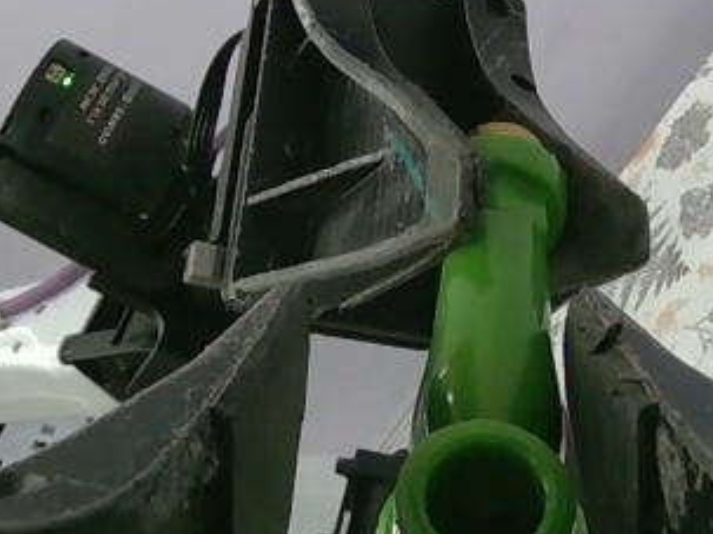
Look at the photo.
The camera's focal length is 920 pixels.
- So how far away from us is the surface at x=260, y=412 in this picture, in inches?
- around 4.4 inches
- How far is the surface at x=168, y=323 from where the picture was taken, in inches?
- around 13.3 inches
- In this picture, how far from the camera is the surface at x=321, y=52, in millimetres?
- around 228 millimetres
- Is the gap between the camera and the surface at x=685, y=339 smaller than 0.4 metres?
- no
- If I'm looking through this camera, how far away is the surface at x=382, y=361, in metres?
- around 0.868 metres
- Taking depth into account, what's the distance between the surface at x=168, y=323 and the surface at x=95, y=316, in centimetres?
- around 5.6 centimetres
